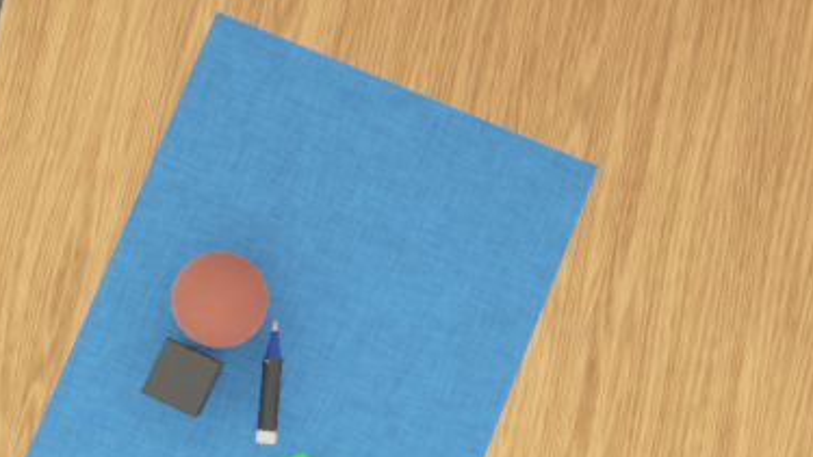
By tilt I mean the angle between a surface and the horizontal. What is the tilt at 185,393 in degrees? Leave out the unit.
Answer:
0
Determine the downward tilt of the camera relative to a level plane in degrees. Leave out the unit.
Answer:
81
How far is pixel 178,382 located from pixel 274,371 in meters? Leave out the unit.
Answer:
0.07
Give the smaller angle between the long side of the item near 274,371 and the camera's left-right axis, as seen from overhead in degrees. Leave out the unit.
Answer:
86
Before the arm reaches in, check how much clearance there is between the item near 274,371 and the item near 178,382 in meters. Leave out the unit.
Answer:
0.03
